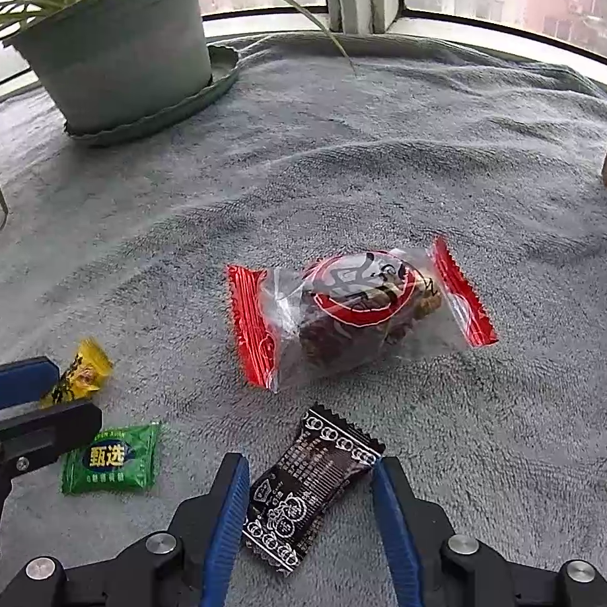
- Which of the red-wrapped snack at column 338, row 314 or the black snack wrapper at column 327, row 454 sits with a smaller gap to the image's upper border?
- the red-wrapped snack
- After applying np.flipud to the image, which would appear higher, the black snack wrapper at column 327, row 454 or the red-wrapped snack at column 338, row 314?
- the black snack wrapper
